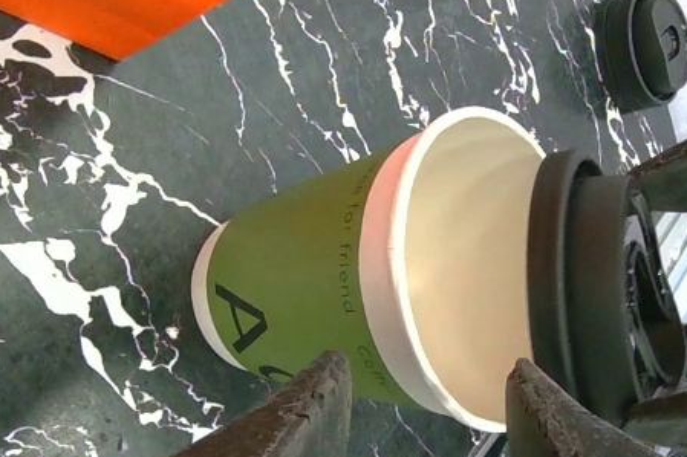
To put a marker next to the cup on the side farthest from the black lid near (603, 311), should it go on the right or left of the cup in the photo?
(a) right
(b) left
(b)
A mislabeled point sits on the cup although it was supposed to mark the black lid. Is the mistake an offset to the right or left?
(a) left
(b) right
(a)
